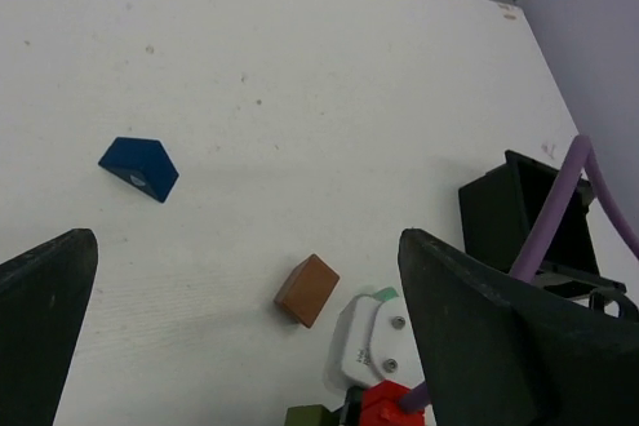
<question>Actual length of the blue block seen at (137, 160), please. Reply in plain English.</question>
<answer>Probably 5.4 cm.</answer>
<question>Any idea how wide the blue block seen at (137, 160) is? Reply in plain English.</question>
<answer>Roughly 3.7 cm.</answer>
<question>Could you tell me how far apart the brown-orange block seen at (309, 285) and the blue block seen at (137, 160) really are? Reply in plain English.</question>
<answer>Around 16.1 cm, point to point.</answer>
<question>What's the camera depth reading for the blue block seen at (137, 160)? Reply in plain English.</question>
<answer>Around 36.6 cm.</answer>
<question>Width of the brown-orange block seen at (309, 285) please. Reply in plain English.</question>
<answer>About 3.5 cm, judging by the image.</answer>
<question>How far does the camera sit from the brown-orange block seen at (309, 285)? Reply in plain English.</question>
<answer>I'd estimate 39.1 cm.</answer>
